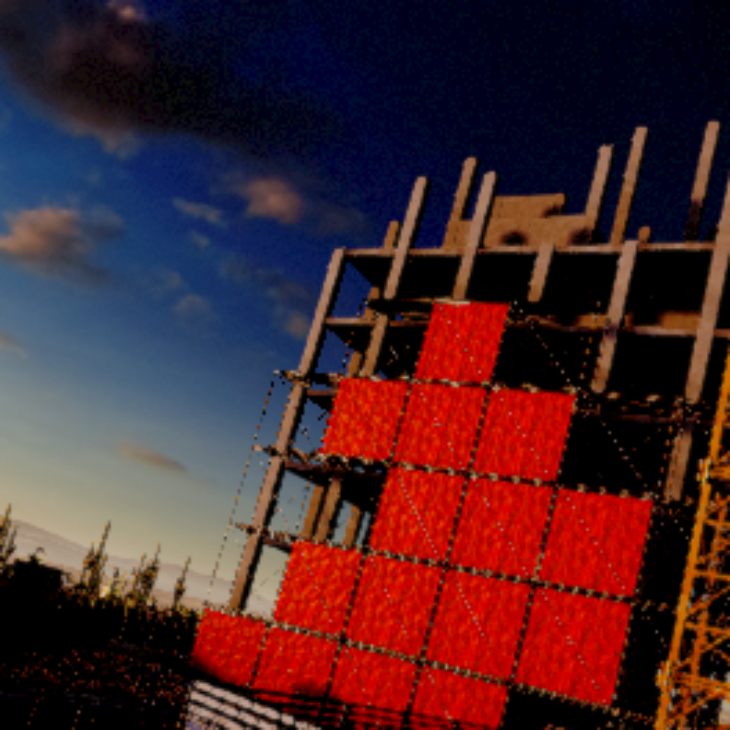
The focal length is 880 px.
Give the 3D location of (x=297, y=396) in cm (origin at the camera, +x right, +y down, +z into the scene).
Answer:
(-336, 188, 4615)

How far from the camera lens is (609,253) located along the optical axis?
4060cm

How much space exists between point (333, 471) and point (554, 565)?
1302 cm

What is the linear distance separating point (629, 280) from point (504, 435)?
902 centimetres

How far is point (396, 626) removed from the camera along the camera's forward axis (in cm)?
3556

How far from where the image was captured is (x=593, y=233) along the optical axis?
45.9 metres

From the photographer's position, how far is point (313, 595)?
1507 inches

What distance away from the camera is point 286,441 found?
4533 centimetres

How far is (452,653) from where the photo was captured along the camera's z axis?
33.8m

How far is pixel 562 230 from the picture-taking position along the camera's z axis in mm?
46941

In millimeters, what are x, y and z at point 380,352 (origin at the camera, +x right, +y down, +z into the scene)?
(895, -383, 44758)

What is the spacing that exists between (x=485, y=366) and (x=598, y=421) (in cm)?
543

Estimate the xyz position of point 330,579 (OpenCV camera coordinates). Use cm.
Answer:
(-144, 957, 3819)

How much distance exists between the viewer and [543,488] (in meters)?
34.8

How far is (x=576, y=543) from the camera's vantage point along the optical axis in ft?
109
